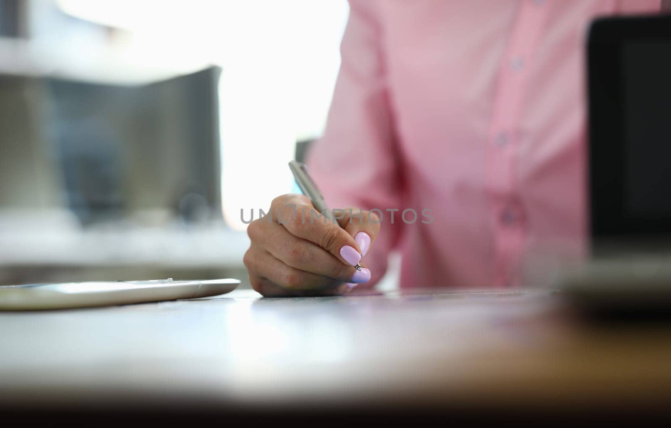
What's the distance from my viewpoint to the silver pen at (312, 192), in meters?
0.647 meters
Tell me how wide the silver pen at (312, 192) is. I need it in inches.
0.4 inches
